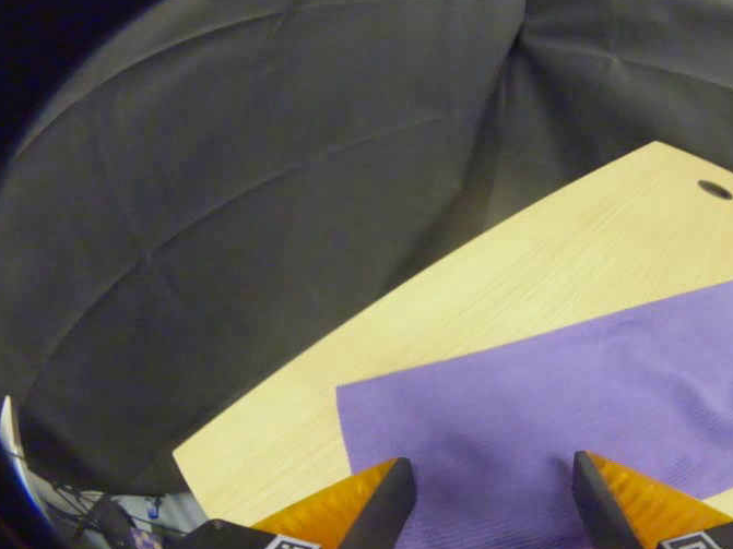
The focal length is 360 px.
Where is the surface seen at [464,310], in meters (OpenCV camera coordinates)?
(0.065, 0.027, 0.224)

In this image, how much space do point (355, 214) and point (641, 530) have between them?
0.722 meters

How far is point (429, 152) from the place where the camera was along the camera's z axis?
0.753 m

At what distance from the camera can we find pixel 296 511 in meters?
0.093

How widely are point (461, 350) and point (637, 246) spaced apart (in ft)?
0.666

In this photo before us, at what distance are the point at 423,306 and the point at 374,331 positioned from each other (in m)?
0.040

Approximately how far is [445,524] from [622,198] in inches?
15.64

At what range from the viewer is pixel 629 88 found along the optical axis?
502 millimetres

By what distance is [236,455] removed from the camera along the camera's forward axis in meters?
0.177

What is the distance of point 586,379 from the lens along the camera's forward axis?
15.6 cm

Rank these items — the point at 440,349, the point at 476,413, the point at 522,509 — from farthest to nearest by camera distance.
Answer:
1. the point at 440,349
2. the point at 476,413
3. the point at 522,509

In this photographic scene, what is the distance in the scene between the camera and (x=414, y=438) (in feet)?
0.520

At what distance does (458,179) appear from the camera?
839 millimetres

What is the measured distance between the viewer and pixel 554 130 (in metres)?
0.747

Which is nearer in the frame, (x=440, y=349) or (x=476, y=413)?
(x=476, y=413)

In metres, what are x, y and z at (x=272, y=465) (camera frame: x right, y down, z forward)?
(-0.063, 0.115, 0.167)

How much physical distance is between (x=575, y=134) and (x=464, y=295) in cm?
75.5

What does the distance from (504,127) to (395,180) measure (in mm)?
380

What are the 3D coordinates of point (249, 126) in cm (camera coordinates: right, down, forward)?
(-22.1, -28.0, 52.3)

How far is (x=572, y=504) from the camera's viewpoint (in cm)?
10.3

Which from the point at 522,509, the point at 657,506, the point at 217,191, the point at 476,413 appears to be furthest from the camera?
the point at 217,191

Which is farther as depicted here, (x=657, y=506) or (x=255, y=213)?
(x=255, y=213)

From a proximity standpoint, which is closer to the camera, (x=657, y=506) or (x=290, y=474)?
(x=657, y=506)
